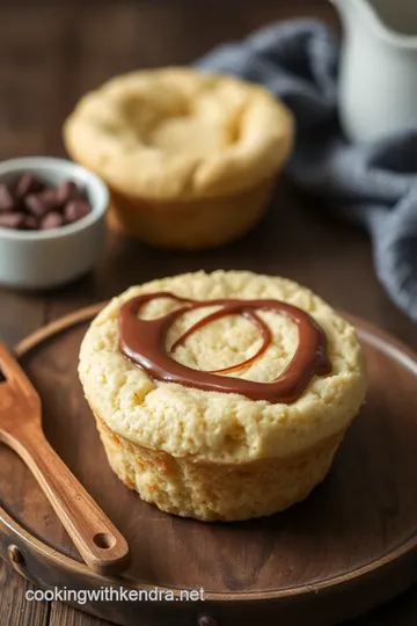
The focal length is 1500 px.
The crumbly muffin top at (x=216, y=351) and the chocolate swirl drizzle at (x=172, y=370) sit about 0.9in from each other.
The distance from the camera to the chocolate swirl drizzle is 18.5in.
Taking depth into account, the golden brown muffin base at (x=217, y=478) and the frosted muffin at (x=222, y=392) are 1.0in apart.
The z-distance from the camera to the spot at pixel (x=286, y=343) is 19.0in.
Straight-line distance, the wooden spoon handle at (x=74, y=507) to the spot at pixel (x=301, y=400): 3.0in.
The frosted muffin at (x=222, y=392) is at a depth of 18.2in.
